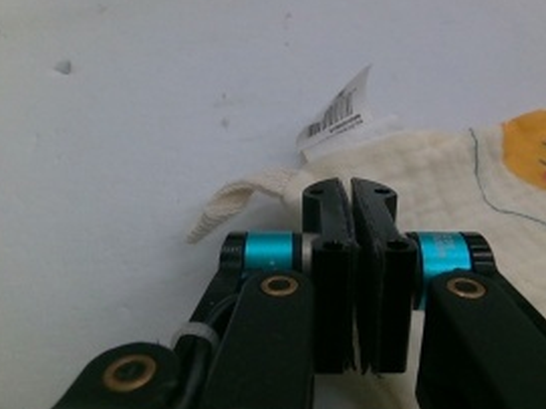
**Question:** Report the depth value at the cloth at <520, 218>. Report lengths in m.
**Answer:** 0.128 m.

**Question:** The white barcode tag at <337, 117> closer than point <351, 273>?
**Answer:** nope

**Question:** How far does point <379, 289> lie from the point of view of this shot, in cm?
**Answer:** Somewhere near 7.6 cm.

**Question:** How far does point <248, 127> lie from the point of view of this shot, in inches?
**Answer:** Point <248, 127> sits about 5.6 in away.

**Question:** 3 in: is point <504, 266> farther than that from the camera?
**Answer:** yep

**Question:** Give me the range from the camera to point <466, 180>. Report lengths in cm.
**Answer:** Somewhere near 13.1 cm.

